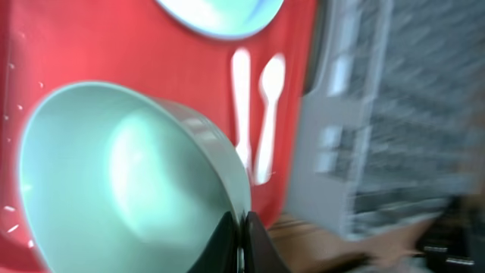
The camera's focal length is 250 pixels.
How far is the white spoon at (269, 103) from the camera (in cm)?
31.3
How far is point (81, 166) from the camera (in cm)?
12.7
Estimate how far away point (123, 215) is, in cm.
13.8
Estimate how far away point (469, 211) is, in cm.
25.8
